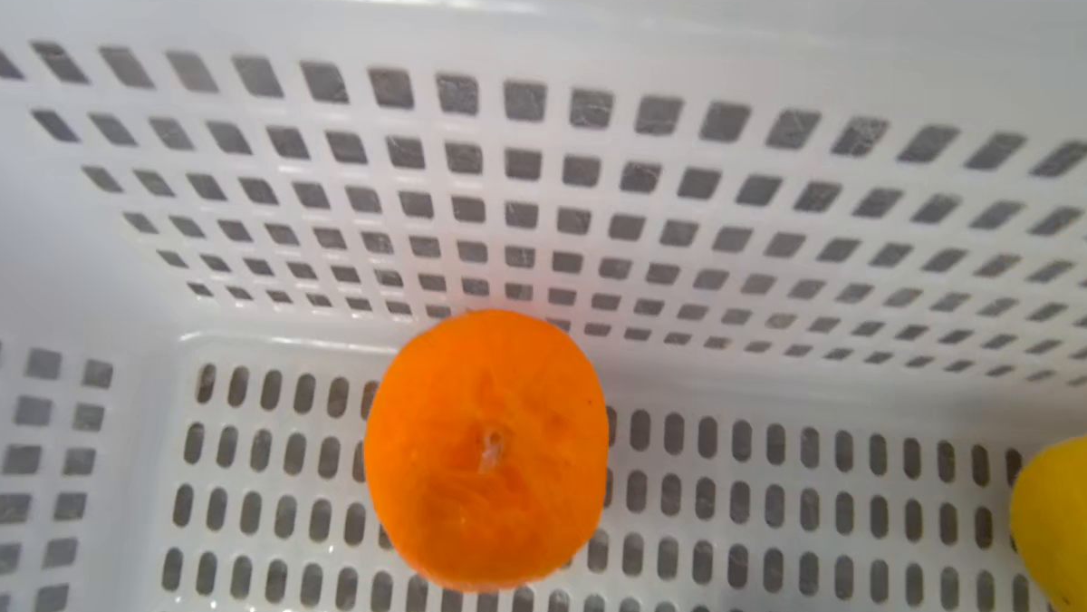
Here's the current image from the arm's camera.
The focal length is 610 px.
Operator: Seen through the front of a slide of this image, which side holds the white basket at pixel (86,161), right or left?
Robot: Left
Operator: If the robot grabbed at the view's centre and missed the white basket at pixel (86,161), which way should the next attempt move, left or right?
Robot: Left
